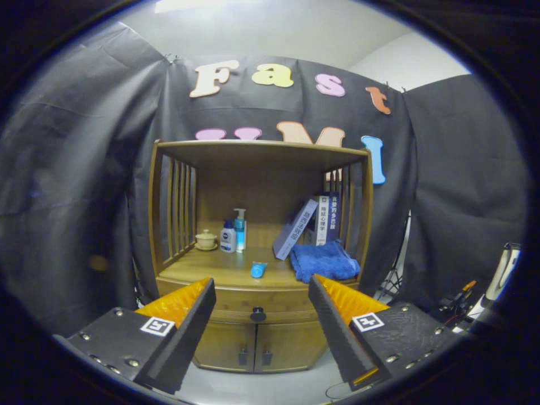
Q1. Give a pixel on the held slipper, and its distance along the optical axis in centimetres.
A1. I don't see any held slipper in this image.

Q2. In three-dimensional space, how far apart are the small blue tube at 258,270 and pixel 185,256? Reply in plain English.
A2. 27.7 centimeters

Q3. What's the camera's distance to the wooden cabinet at 258,236? Reply in plain English.
A3. It's 74.4 centimeters away.

Q4. Locate the dark round knob and estimate the distance from the camera (centimetres).
A4. 258,315, 36.8 centimeters

Q5. Tell me the distance from the viewpoint to pixel 325,174. Reply in plain English.
A5. About 73.9 centimeters.

Q6. Give the depth of pixel 153,257 relative to the camera. Reply in plain English.
A6. Approximately 37.5 centimeters.

